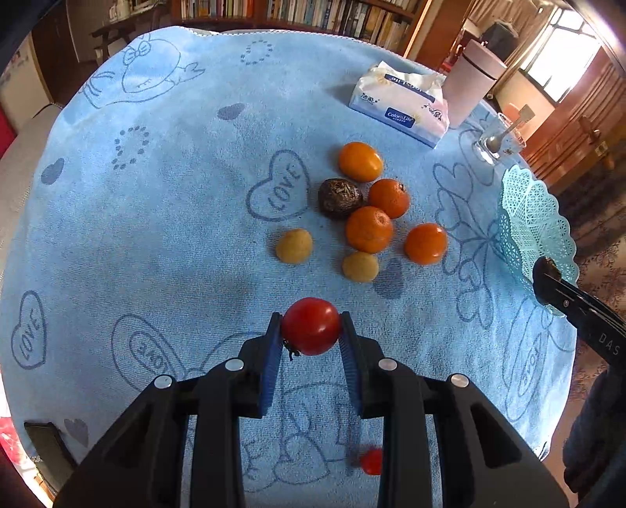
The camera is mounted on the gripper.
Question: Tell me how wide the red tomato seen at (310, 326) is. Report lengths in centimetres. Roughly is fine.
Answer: Roughly 3cm.

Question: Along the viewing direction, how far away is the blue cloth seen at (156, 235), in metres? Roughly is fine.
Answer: Roughly 0.18m.

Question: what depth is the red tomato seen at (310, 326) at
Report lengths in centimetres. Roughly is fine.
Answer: Roughly 10cm.

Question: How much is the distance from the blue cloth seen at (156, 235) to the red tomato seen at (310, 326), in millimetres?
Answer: Roughly 160mm.

